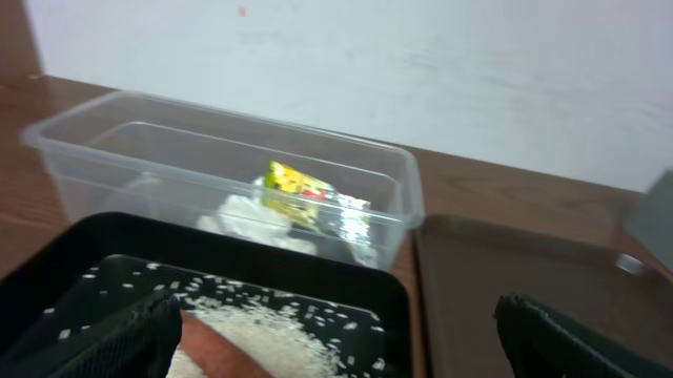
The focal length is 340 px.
Q: Side of the brown tray located at [485, 261] with respect to the end effector: left or right?
A: right
Q: Forward gap along the gripper's pointing direction between gripper tips and the brown tray located at [485, 261]?
A: around 23.4 cm
